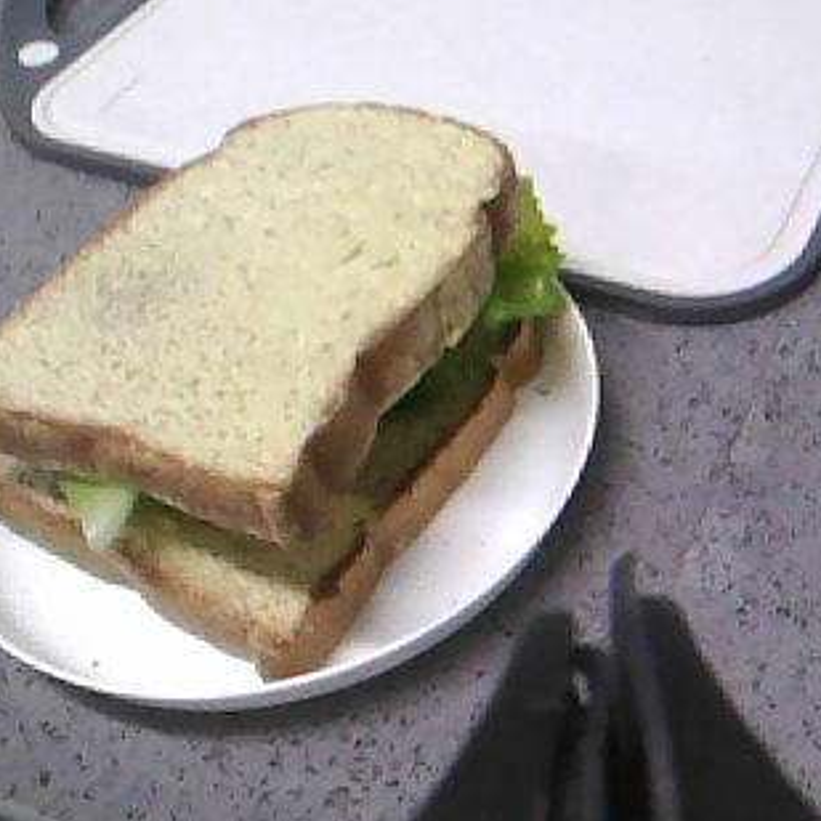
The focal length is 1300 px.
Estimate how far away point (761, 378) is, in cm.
39.3
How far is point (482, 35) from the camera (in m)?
0.526
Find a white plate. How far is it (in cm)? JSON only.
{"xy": [83, 631], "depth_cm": 33.6}
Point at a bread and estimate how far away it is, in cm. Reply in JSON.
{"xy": [301, 267], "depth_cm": 33.8}
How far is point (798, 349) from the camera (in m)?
0.400
